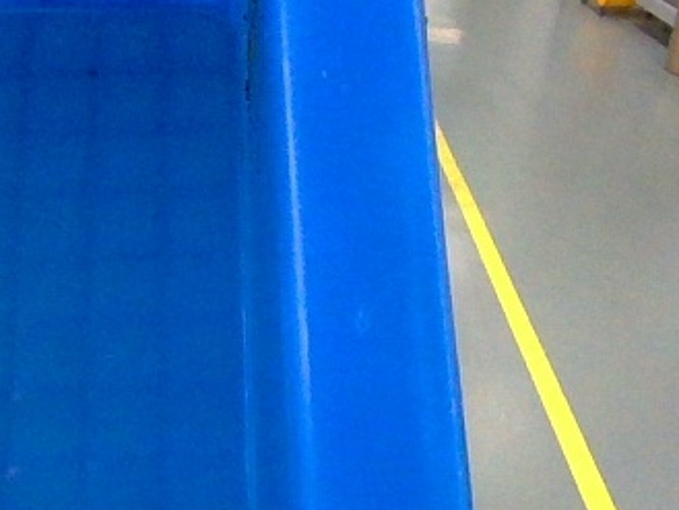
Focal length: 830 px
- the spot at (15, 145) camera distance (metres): 0.251
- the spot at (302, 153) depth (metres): 0.085
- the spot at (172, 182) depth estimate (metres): 0.251
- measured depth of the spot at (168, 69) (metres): 0.268
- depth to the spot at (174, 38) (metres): 0.274
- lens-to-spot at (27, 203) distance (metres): 0.242
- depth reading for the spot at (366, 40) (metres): 0.093
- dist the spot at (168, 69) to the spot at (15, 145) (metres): 0.053
